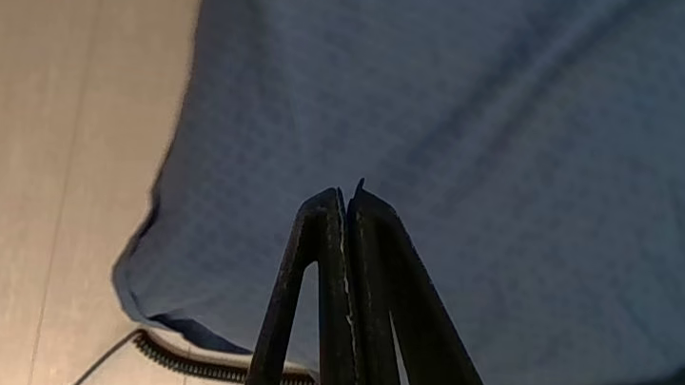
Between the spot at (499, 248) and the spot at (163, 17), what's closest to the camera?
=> spot at (499, 248)
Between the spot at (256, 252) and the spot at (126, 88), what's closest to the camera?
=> spot at (256, 252)
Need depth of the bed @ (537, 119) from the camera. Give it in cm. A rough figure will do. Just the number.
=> 24
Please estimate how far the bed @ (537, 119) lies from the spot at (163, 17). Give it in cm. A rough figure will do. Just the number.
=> 84
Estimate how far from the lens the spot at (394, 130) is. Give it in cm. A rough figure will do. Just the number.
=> 24
